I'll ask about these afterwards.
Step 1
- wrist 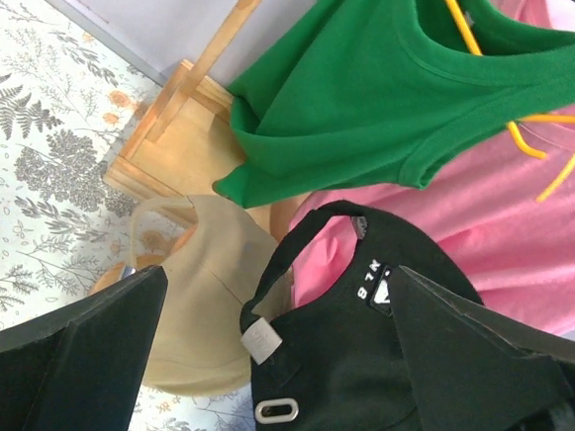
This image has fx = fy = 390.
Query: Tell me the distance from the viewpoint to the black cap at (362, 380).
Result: Approximately 19.5 cm.
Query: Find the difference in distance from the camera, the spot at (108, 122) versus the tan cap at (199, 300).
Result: Approximately 25.2 cm.
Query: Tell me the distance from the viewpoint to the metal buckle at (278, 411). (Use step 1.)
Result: Approximately 19.5 cm.
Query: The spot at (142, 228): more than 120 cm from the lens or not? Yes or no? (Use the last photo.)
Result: No.
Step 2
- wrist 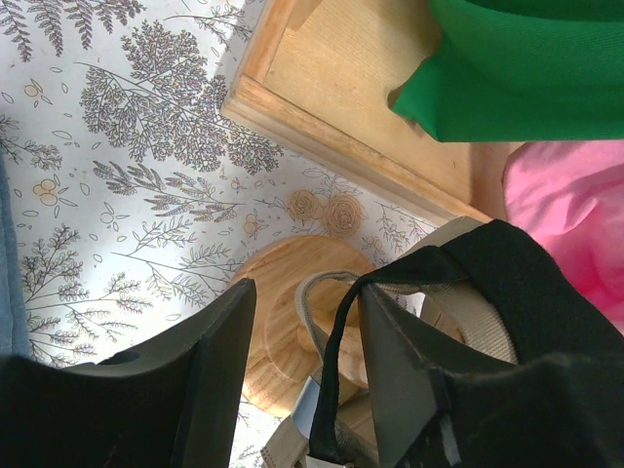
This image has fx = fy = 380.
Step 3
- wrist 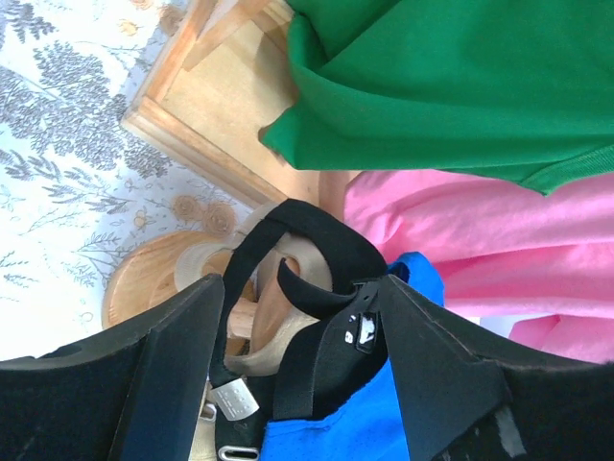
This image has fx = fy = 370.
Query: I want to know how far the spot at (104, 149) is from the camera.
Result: Approximately 34.4 cm.
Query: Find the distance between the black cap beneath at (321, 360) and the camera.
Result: Approximately 19.2 cm.
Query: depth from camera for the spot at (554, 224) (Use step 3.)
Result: Approximately 37.4 cm.
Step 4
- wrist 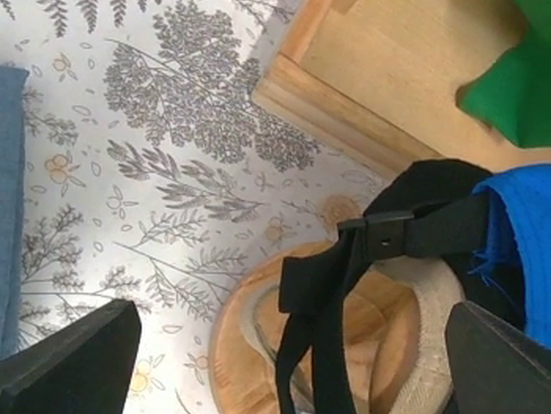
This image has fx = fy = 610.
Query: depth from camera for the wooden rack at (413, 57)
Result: Approximately 46.9 cm.
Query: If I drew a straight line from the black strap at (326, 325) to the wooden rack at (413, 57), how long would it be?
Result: Approximately 32.7 cm.
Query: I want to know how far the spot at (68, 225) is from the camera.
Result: Approximately 38.3 cm.
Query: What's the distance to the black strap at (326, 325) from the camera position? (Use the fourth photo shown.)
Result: Approximately 19.4 cm.
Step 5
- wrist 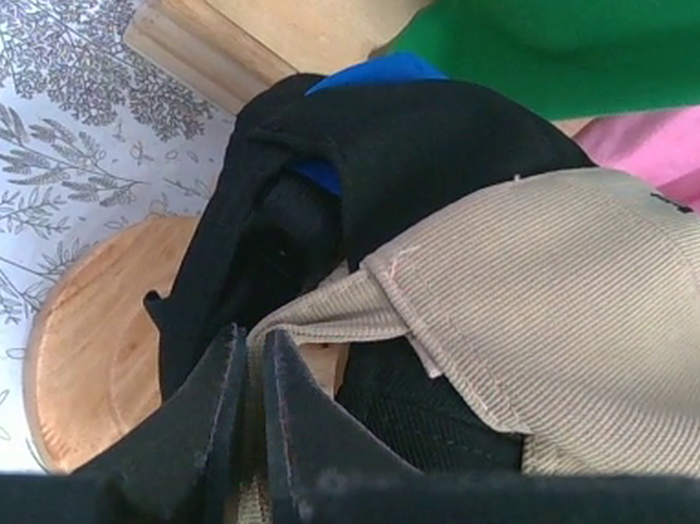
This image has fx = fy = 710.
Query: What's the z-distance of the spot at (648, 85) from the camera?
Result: Approximately 36.5 cm.
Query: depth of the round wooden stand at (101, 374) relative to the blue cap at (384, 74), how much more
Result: Approximately 9.1 cm.
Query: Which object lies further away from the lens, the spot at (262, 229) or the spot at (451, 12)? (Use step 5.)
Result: The spot at (451, 12).
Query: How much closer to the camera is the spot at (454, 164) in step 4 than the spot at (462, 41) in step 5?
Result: 23.3 cm.
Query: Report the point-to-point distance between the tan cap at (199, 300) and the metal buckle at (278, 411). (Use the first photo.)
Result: Approximately 11.9 cm.
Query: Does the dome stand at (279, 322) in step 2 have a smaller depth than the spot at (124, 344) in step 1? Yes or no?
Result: No.
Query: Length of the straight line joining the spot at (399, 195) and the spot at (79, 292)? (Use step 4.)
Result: Approximately 23.4 cm.
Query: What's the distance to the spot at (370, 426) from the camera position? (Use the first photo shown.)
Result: Approximately 19.3 cm.
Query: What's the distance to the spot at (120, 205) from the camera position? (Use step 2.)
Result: Approximately 27.2 cm.
